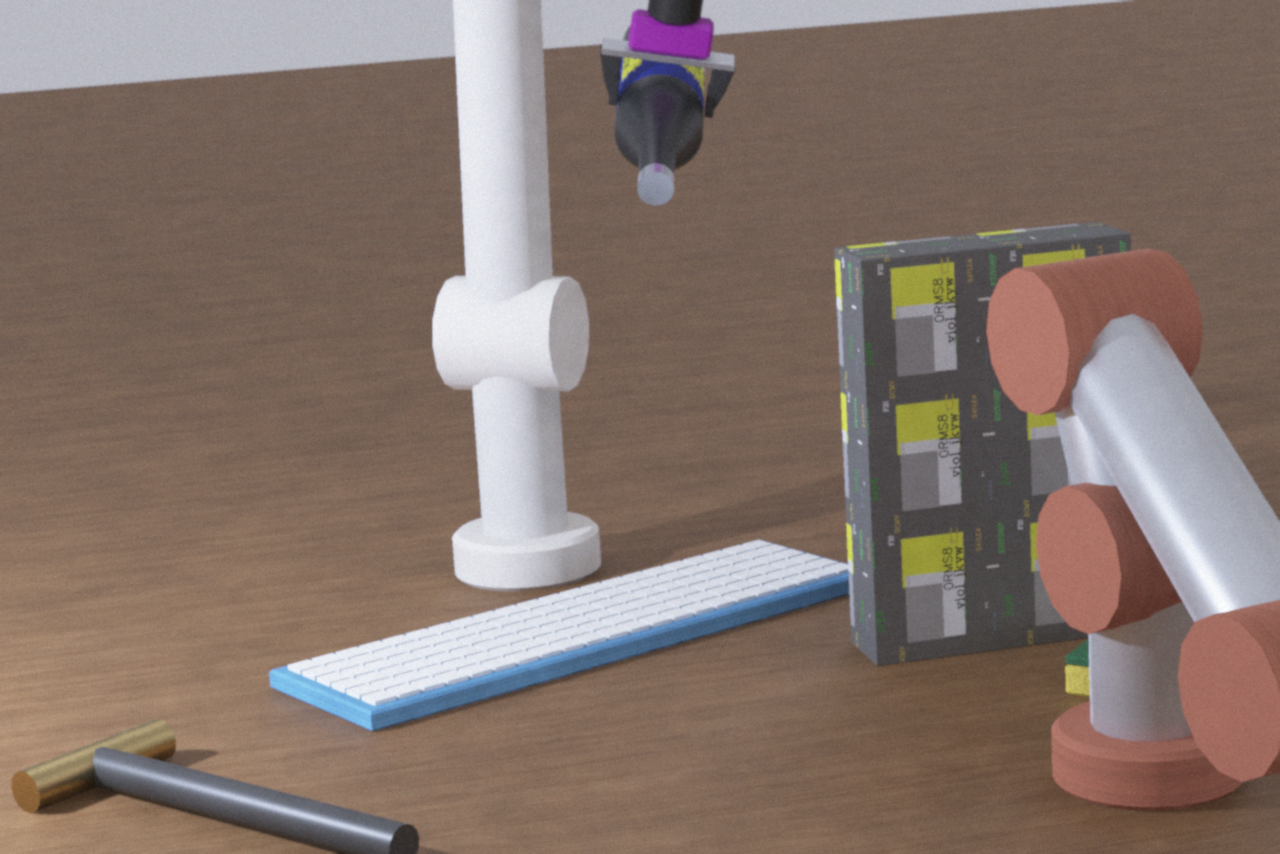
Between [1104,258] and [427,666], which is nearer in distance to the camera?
[1104,258]

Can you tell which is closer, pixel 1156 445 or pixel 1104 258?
pixel 1156 445

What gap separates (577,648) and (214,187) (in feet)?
8.536

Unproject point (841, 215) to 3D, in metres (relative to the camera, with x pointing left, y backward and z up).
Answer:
(-0.269, -3.784, 0.282)

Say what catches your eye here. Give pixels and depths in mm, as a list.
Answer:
- keyboard [561, 634]: 1966 mm
- box [945, 447]: 1886 mm

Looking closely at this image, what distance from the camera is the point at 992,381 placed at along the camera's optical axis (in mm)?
1884

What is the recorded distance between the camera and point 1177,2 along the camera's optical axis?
651.2 centimetres

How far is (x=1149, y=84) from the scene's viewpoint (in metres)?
5.009

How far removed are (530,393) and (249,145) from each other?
9.465 feet

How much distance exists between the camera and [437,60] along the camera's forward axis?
20.316ft

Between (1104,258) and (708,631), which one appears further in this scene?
(708,631)

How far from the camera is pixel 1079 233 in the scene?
74.61 inches

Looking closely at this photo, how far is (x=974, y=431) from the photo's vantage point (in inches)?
74.34

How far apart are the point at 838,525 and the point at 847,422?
0.360 metres

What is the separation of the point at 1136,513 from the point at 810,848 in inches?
10.35

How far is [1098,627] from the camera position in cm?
161.1

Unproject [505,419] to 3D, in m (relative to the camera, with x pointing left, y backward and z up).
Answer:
(0.101, -2.123, 0.006)

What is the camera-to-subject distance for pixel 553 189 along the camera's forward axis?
417.6 cm
